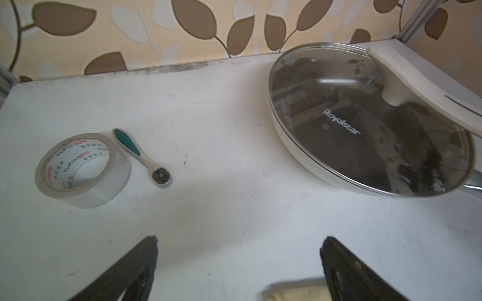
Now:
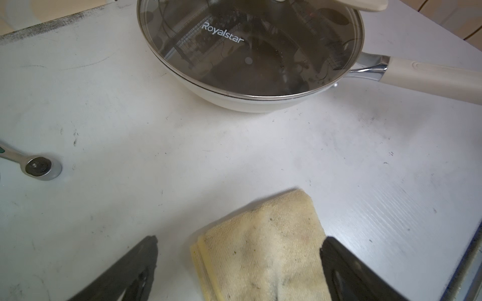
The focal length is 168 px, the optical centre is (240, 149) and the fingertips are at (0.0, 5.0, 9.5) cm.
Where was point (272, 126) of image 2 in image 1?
[352, 202]
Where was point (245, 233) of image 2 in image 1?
out of view
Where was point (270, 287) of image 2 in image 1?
out of view
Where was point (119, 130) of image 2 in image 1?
[218, 163]
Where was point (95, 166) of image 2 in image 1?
[195, 188]
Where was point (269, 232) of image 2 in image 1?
out of view
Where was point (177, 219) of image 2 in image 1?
[253, 264]
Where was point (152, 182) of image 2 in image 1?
[237, 219]
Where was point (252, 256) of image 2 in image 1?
out of view
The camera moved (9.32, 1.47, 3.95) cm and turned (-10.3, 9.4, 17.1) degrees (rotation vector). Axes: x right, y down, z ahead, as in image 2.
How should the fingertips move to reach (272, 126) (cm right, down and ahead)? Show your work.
Match in image 1: (352, 202)
Lens distortion: small
With the camera's turn undone = (352, 202) rotated by (10.3, -9.4, -17.1) degrees = (319, 140)
Shift in x = 319 - 272 = 47 px
Pixels from centre = 319 - 240 = 79 px
Depth = (focal length * move right - pixels from centre * move ahead) / shift = (168 * 9.32 - 79 * 3.95) / 47 = (1565.76 - 312.05) / 47 = 1253.71 / 47 = 26.7 cm
Right of the camera ≈ 5.2 cm
Down from the camera ≈ -3.5 cm
From the fingertips = (right, down, depth) - fingertips = (5.2, -3.5, 26.7) - (0.0, 5.0, 9.5) = (5.2, -8.5, 17.2) cm
Is that point where the fingertips would close? no
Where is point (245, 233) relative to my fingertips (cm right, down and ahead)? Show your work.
Match in image 1: out of view, so can't triangulate
Depth by eye ≈ 18.9 cm
Right of the camera ≈ 0.5 cm
Down from the camera ≈ 8.8 cm
From the fingertips = (right, down, depth) - fingertips = (0.5, 8.8, 18.9) - (0.0, 5.0, 9.5) = (0.5, 3.8, 9.4) cm
Is that point where the fingertips would close? no
